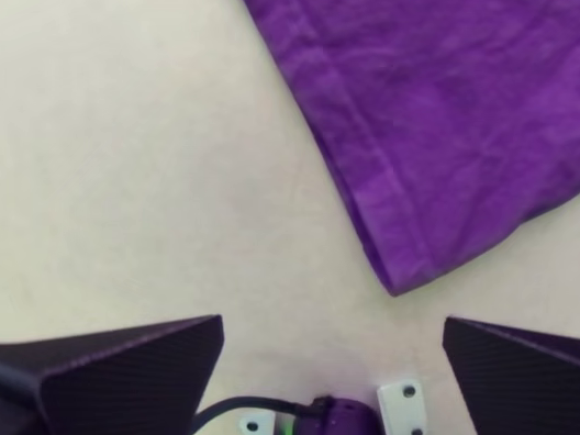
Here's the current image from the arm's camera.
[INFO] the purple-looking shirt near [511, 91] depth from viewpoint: 161 mm.
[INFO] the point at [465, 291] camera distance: 188 mm.
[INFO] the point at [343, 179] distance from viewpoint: 174 mm.
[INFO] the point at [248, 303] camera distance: 196 mm.
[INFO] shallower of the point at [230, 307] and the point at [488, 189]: The point at [488, 189].
